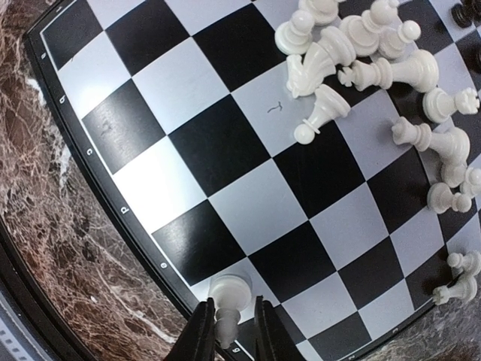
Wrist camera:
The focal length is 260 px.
Is the gripper going to be short of the board at (x=176, y=112) even after moving 0.81 inches in the direction it points? -> Yep.
Is the gripper going to be short of the white chessmen at (x=294, y=33) even after moving 0.91 inches in the direction it points? -> Yep.
Is the gripper going to be short of the white chessman at (x=418, y=71) even after moving 3.1 inches in the direction it points? -> Nope.
pointing line of jaws within 2 inches of the white chessmen at (x=294, y=33) -> Nope.
